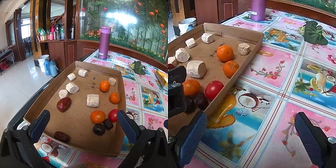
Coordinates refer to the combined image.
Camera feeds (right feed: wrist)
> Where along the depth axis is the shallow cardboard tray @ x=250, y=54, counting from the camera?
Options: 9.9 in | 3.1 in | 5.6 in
9.9 in
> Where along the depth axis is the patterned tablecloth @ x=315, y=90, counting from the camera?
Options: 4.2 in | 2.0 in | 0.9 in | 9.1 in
9.1 in
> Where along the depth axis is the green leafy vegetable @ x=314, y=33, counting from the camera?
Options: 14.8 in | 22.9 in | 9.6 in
14.8 in
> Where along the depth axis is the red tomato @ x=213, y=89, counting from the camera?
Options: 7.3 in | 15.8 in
7.3 in
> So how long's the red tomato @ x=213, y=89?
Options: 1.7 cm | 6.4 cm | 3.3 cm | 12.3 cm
3.3 cm
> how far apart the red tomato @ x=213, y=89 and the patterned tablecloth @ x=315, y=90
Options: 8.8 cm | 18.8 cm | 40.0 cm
18.8 cm
